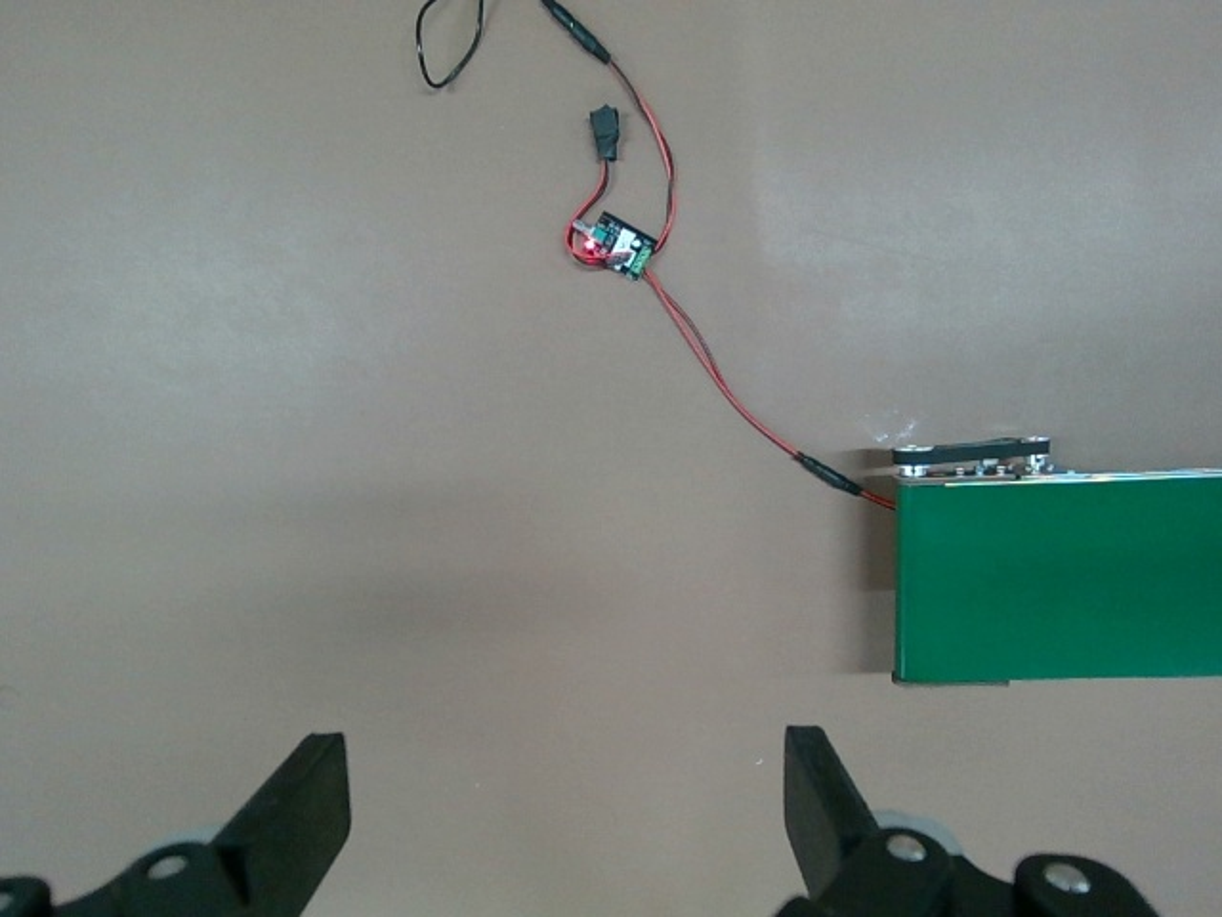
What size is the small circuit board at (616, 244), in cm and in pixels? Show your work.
Actual span ≈ 5.2 cm
Edges: (590, 229), (648, 262)
Span in pixels = √((648 − 590)² + (262 − 229)²) = 67 px
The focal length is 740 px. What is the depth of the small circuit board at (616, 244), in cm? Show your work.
Distance from the camera = focal length × actual span ÷ span in pixels = 740 × 5.2 ÷ 67 = 57.4 cm
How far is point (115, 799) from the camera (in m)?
0.68
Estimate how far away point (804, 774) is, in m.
0.13
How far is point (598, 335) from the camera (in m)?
0.59
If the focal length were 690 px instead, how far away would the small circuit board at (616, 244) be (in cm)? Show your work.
Distance from the camera = focal length × actual span ÷ span in pixels = 690 × 5.2 ÷ 67 = 53.6 cm
